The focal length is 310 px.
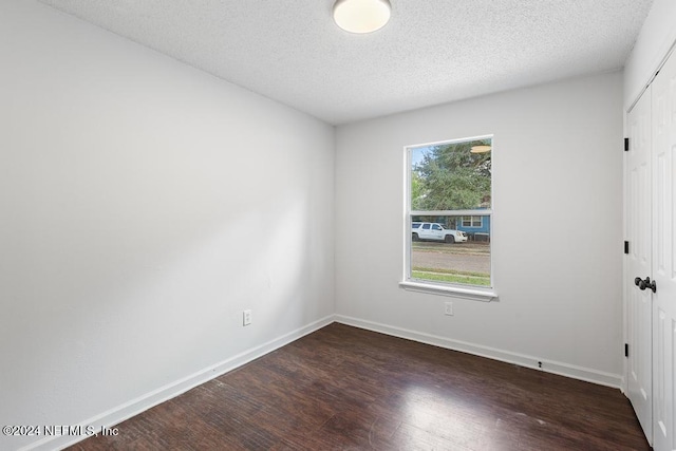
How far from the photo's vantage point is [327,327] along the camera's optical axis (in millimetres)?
3783

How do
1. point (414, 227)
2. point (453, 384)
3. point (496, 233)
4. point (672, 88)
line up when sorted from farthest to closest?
point (414, 227)
point (496, 233)
point (453, 384)
point (672, 88)

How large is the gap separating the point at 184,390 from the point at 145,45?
2.53 m

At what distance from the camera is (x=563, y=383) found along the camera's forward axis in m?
2.48

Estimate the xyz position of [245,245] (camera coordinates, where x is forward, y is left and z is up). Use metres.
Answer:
(2.88, 0.86, -0.19)

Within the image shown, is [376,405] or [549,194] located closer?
[376,405]

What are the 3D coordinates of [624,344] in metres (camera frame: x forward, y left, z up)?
(2.34, -2.15, -0.90)

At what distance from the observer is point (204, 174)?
2.54m

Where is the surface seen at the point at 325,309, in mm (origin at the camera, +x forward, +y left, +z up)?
(3898, 152, -1059)

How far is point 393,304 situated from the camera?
3551 mm

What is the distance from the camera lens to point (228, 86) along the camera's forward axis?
108 inches

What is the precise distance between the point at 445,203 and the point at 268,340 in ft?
7.60

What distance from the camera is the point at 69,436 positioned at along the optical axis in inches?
71.2

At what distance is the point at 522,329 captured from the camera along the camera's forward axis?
9.21ft

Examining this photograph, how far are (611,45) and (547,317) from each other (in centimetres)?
210

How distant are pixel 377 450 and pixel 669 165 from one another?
6.91 feet

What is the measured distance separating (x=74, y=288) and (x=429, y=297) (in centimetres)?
297

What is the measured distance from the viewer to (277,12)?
1.82m

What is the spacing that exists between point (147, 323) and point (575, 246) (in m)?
3.38

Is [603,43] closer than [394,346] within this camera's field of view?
Yes

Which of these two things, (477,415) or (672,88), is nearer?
(672,88)

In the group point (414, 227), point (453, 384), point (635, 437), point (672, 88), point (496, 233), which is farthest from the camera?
point (414, 227)

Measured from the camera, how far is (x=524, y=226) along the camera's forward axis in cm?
281
